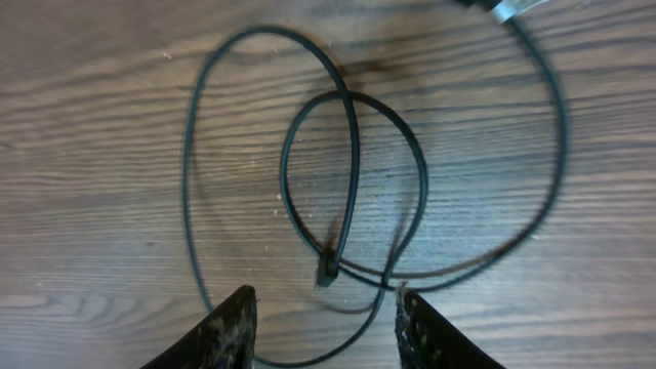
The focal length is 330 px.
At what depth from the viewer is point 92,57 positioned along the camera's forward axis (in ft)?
0.549

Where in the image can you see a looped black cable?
(357, 163)

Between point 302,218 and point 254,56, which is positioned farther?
point 302,218

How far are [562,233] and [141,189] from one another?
0.229m

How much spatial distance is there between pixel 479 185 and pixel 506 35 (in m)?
0.063

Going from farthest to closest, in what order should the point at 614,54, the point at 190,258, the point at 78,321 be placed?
1. the point at 78,321
2. the point at 190,258
3. the point at 614,54

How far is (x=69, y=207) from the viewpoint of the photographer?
22.5 centimetres

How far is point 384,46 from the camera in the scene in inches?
5.31

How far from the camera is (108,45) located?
16.2cm

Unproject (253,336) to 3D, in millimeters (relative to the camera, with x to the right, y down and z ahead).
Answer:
(-21, 42, 92)

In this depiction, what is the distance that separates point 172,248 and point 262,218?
76 mm

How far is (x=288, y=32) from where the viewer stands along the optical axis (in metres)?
0.140

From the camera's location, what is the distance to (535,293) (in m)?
0.173

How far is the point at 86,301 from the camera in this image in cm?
27.5

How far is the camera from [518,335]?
18.9cm

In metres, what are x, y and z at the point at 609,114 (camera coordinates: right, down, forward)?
(0.109, -0.028, 0.128)

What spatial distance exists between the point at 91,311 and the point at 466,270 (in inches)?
11.84

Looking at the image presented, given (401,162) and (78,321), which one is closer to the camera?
(401,162)
